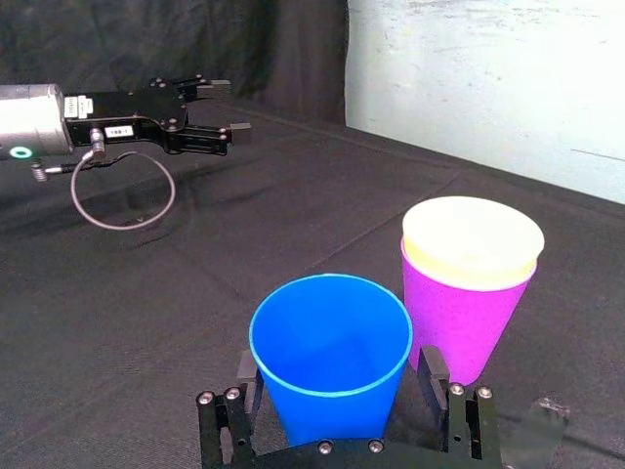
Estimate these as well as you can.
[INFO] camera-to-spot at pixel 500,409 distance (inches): 8
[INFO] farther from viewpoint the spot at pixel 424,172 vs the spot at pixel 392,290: spot at pixel 424,172
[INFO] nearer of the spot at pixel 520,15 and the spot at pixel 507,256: spot at pixel 507,256
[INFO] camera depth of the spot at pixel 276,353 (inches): 7
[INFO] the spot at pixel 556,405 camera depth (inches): 8
